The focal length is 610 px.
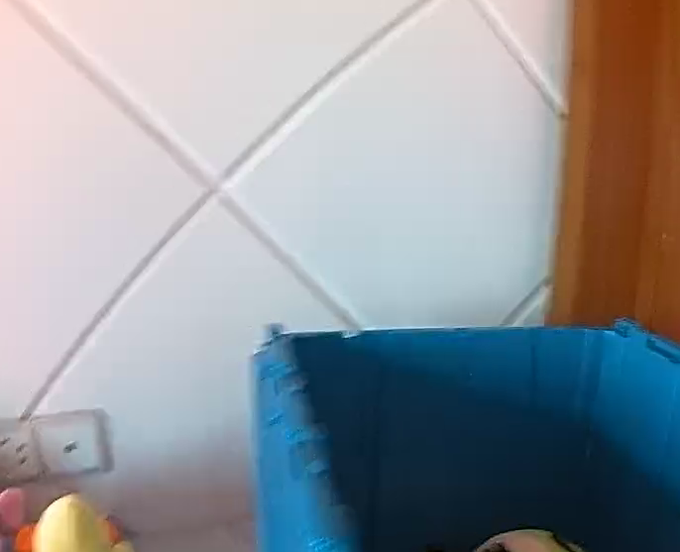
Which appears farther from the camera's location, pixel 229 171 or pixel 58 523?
pixel 229 171

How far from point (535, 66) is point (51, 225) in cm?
62.9

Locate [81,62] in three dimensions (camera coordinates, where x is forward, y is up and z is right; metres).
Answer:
(0.602, 0.245, -0.283)

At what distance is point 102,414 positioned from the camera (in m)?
0.66

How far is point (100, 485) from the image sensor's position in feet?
2.19

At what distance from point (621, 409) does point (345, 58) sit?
50.5cm

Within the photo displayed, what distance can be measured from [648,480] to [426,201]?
41.8 cm

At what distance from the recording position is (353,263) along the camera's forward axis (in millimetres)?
734

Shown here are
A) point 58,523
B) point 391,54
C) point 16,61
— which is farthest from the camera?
point 391,54

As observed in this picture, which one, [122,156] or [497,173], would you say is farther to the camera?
[497,173]

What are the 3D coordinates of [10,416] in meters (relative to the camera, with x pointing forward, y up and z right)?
(0.626, -0.142, -0.390)

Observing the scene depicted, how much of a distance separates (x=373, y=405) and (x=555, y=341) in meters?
0.20

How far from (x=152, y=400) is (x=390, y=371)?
0.29 m

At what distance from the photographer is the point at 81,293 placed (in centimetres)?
63.9

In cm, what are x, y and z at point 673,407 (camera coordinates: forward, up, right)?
(51.6, -11.6, 32.2)

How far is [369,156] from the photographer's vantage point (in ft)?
2.36

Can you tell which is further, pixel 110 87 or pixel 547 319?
pixel 547 319

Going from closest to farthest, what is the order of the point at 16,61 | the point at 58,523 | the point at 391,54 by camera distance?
the point at 58,523 < the point at 16,61 < the point at 391,54

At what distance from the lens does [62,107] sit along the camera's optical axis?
0.60 meters

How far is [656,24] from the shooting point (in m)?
0.68

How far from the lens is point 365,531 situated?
22.90 inches

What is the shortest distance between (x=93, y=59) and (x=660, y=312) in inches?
30.06

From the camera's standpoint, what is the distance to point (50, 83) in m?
0.59
